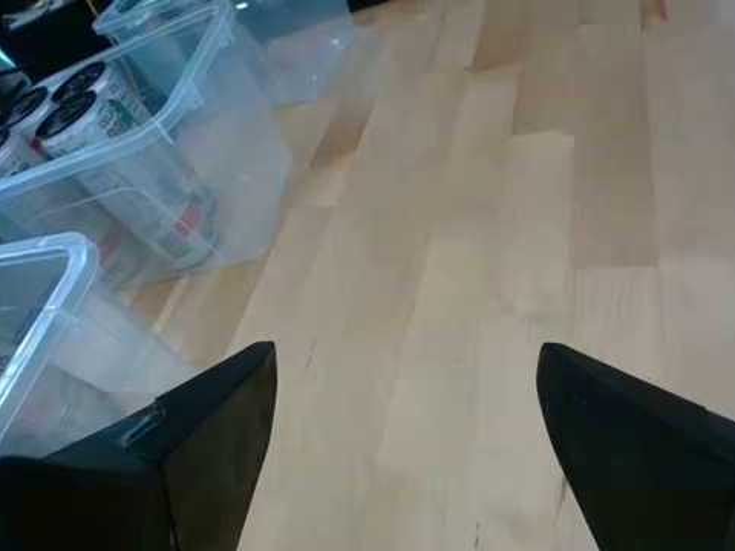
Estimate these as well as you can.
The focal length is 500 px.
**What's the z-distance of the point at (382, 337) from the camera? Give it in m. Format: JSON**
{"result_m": 0.327}

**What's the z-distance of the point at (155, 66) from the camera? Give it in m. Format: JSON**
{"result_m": 0.453}

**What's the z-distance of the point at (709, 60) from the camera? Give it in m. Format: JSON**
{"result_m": 0.368}

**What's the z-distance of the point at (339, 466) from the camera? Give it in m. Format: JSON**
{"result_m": 0.283}

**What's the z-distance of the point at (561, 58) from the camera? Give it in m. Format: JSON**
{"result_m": 0.432}

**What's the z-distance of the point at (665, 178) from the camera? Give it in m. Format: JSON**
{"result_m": 0.321}

